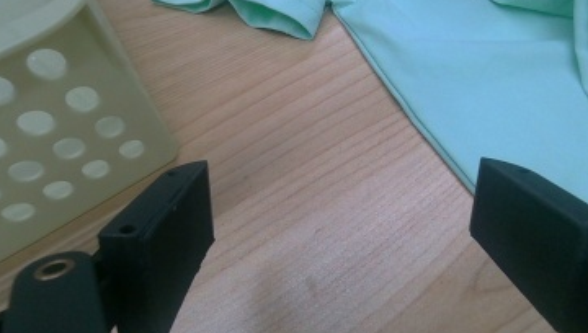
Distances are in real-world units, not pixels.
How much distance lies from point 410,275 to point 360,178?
0.043 m

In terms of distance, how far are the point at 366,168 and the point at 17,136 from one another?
0.123 metres

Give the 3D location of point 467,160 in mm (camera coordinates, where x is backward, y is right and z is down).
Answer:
(-145, 73, -2)

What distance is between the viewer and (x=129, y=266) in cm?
6.7

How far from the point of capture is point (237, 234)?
143mm

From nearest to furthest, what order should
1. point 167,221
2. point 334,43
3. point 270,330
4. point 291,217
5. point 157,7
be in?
point 167,221
point 270,330
point 291,217
point 334,43
point 157,7

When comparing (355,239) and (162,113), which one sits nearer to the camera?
(355,239)

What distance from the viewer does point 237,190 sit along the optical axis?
0.153m

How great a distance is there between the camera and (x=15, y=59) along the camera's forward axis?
0.096m

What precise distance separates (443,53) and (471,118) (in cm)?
4.3

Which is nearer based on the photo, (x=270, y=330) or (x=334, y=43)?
(x=270, y=330)

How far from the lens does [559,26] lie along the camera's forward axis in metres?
0.178

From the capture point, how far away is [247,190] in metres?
0.153

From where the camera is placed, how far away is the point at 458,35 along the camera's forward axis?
184 mm

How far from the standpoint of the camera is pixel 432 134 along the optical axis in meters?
0.154

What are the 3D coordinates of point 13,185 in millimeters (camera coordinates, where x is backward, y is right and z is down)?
(-124, -96, 6)

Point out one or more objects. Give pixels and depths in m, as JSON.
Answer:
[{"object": "shirt", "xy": [513, 69], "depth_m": 0.166}]

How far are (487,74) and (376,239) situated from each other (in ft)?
0.330
